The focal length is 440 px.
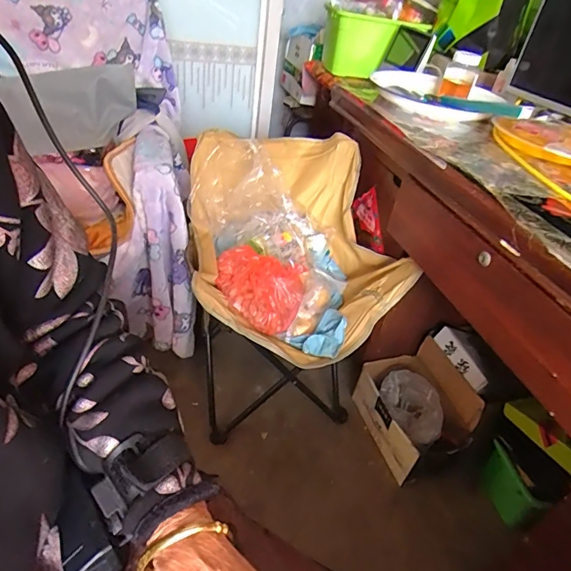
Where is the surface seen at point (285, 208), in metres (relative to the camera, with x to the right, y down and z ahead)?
(0.001, -0.182, 1.035)

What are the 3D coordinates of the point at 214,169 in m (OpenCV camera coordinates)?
(-0.163, -0.266, 0.999)

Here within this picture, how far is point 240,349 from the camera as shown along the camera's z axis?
130.2 cm

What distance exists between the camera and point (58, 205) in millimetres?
296

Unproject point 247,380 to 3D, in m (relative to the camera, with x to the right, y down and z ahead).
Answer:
(-0.112, 0.277, 1.271)

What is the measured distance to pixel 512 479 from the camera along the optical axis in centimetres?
101.4

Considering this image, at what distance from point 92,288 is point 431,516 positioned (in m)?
0.98

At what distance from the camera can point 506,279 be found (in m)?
0.66

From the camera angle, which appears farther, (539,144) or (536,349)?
(539,144)

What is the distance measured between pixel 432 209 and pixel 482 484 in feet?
2.35

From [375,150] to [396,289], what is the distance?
0.34m

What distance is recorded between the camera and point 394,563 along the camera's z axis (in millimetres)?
961

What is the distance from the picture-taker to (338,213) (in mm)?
1123

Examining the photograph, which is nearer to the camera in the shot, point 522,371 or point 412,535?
point 522,371

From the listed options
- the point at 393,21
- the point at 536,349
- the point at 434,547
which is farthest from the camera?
the point at 393,21

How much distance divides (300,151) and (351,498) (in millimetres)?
891

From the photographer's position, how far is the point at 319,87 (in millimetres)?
1752

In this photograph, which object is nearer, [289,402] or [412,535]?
[412,535]

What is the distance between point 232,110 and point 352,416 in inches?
45.84

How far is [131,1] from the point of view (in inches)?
48.84

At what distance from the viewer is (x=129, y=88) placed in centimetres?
93.3

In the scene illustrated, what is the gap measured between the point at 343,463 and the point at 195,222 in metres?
0.71

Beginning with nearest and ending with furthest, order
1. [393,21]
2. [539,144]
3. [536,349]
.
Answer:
[536,349]
[539,144]
[393,21]
